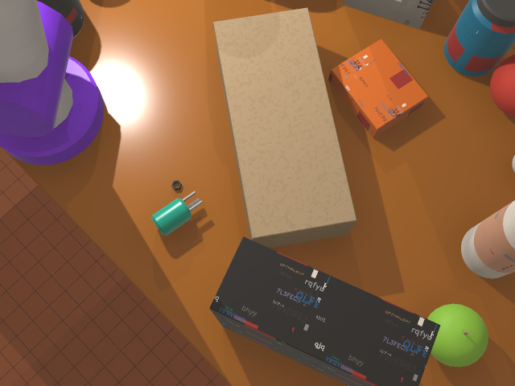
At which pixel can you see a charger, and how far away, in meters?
(175, 215), 0.631 meters

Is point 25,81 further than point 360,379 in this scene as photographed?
Yes

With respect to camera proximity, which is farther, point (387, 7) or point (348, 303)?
point (387, 7)

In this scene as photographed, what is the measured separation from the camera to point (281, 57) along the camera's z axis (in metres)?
0.645

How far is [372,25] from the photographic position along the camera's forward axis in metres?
0.733

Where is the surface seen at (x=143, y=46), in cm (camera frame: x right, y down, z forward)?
(-13.6, -17.5, 72.3)

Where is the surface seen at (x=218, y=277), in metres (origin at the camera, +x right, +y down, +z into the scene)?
(-0.042, 0.090, 0.646)

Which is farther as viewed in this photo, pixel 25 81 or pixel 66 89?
pixel 66 89

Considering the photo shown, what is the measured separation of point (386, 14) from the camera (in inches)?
28.65

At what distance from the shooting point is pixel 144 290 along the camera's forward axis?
64.2 cm

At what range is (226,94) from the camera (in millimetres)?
634

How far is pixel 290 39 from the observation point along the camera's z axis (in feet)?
2.137

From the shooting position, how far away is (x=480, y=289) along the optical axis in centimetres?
64.4

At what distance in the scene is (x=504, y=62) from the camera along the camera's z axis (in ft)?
2.187

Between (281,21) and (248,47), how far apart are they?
0.048m

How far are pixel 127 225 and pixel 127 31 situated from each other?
0.240m

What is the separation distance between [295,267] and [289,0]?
415 mm

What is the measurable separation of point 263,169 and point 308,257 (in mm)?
114
